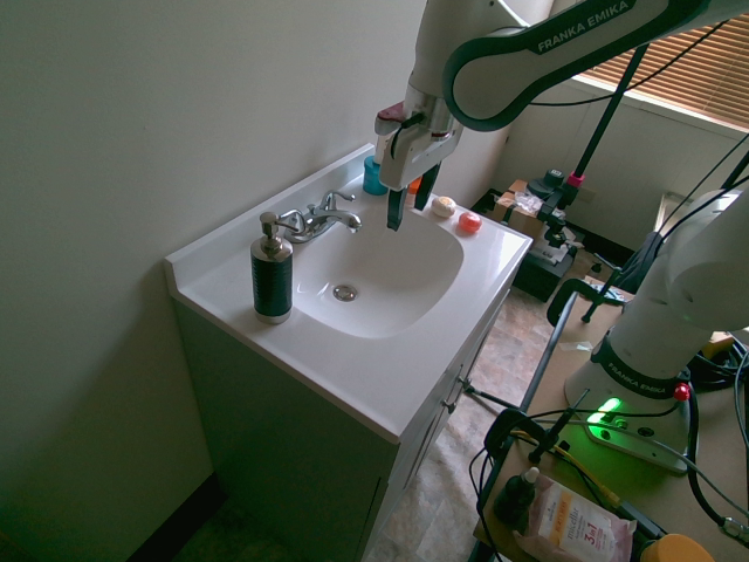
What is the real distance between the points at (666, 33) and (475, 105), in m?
0.19
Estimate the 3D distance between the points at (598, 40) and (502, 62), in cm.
9.1
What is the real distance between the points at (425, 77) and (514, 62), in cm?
15.9
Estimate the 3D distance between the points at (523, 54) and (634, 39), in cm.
10.1
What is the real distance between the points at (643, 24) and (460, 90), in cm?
17.8
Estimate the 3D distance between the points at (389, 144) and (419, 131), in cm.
5.1
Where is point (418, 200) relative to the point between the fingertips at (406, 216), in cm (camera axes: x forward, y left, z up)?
2.0, -2.2, 3.0
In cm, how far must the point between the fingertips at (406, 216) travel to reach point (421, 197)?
4.6
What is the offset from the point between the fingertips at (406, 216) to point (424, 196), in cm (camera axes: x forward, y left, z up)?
0.8, -3.1, 3.6
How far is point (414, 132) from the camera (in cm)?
64.4
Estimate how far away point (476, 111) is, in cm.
51.7
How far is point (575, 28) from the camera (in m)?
0.45
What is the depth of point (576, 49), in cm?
45.9
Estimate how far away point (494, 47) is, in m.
0.49
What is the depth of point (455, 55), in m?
0.52
